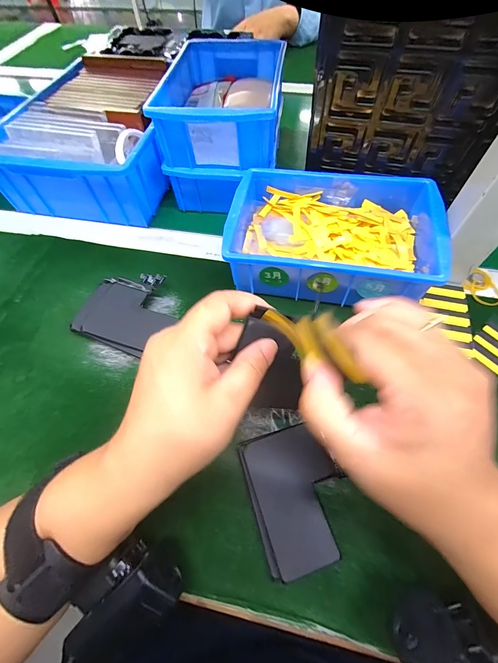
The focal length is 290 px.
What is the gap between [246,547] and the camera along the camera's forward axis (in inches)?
7.95

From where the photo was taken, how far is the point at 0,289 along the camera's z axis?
12.78 inches

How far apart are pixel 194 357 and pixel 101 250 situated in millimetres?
276

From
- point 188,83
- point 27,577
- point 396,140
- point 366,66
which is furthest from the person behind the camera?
point 188,83

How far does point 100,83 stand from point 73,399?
0.462m

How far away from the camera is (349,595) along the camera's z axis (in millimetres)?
189

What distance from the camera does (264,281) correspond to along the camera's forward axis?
11.55 inches

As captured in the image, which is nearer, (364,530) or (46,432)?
(364,530)

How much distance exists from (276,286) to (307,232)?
6.4 centimetres

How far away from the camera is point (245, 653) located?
0.252 meters

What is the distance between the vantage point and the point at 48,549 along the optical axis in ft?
0.475

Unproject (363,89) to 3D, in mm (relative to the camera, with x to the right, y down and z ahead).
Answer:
(97, -205, 245)

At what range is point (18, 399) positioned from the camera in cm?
26.0

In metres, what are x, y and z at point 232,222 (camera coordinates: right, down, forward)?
(-0.016, -0.107, 0.283)

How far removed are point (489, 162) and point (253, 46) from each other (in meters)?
0.337

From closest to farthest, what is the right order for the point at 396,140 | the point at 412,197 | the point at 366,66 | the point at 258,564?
the point at 258,564 < the point at 366,66 < the point at 396,140 < the point at 412,197

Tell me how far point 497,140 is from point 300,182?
170 millimetres

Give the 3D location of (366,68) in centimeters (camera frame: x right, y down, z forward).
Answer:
(9.4, -21.0, 23.1)

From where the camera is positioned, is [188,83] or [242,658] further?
[188,83]

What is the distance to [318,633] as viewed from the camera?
18.0 centimetres

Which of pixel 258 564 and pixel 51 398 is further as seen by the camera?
pixel 51 398

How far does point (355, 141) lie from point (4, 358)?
0.407 metres

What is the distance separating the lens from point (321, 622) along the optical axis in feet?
0.599
